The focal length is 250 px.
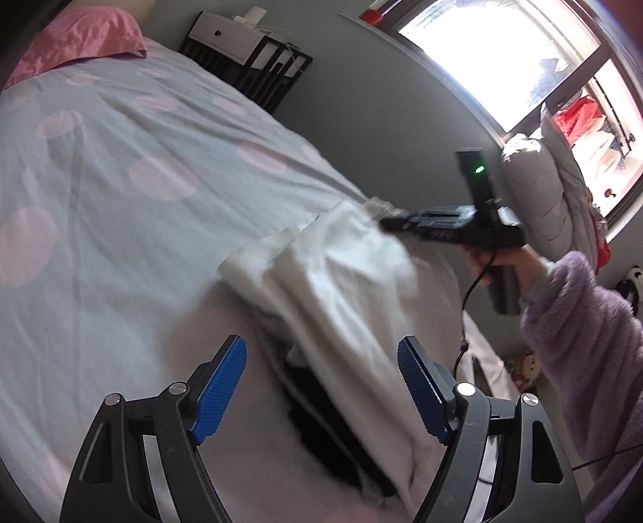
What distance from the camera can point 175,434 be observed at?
0.160 feet

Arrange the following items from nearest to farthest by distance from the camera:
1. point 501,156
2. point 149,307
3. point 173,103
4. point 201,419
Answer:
point 201,419 → point 149,307 → point 173,103 → point 501,156

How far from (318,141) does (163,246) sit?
3.766ft

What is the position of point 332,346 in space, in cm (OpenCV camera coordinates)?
(0.6, 4.3, 13.8)

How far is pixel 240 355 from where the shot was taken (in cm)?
10.5

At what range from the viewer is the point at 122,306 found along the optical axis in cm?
11.9

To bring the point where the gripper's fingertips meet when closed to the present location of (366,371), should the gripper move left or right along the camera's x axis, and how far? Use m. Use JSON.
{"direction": "right", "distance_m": 0.026}

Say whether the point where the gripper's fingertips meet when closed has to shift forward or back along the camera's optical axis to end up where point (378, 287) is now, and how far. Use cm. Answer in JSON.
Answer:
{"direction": "forward", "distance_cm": 4.7}

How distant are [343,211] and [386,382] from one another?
0.484 ft

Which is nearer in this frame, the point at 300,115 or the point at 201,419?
the point at 201,419

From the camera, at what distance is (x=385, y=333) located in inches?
6.29

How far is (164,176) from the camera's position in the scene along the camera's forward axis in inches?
7.49

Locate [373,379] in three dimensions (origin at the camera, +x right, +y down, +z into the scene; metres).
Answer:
(0.030, 0.062, 0.131)

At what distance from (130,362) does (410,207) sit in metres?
1.200

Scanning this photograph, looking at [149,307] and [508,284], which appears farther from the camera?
[508,284]

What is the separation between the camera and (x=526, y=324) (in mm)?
204

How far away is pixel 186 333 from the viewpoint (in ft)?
0.460

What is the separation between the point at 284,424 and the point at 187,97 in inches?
17.86

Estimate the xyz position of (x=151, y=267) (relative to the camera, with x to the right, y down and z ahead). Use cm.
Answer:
(-12.0, -0.2, 14.6)

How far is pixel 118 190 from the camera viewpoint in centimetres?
15.1

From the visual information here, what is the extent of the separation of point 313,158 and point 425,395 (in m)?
0.408

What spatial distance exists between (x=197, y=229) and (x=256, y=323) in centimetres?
9.4

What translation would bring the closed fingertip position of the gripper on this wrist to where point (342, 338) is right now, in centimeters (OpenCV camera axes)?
(1.2, 0.3, 0.4)

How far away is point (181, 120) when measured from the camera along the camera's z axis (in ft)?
0.805

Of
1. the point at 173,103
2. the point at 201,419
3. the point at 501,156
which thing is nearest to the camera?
the point at 201,419

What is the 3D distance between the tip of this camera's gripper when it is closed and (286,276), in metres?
0.043

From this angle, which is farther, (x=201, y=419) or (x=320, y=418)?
(x=320, y=418)
